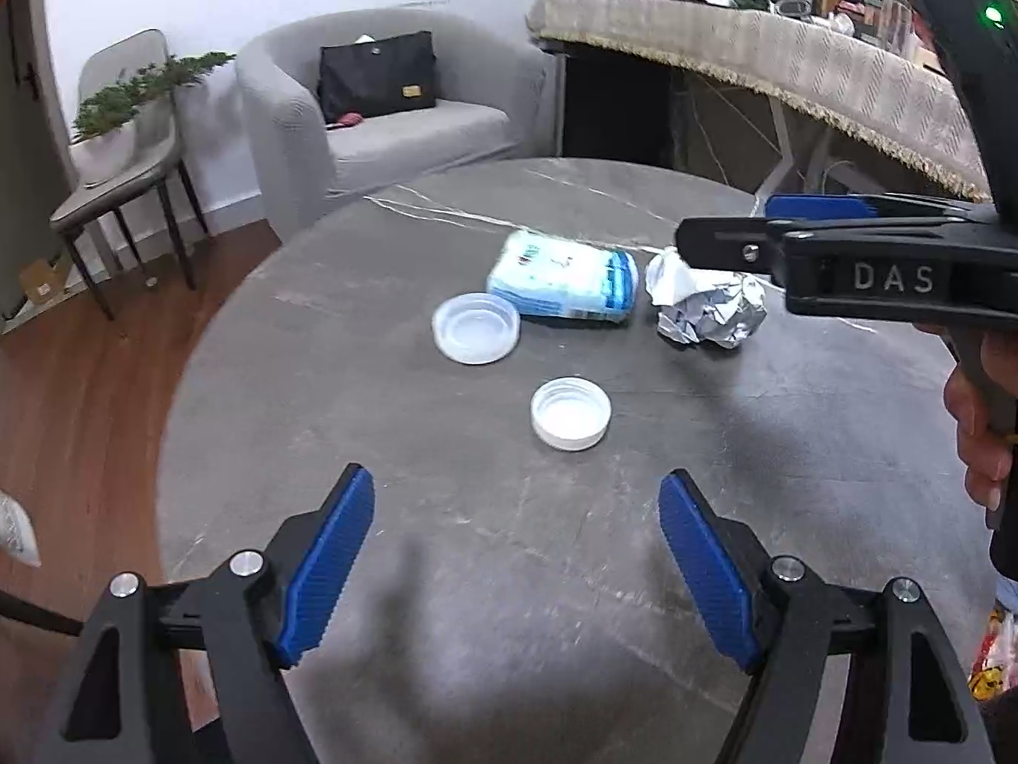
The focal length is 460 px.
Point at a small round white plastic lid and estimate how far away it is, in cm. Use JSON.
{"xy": [569, 411], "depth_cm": 18.0}
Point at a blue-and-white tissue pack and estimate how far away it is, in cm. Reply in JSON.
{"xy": [548, 276], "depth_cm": 22.4}
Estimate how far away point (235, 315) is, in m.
0.24
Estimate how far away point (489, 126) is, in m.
1.04
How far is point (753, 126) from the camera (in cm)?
121.1
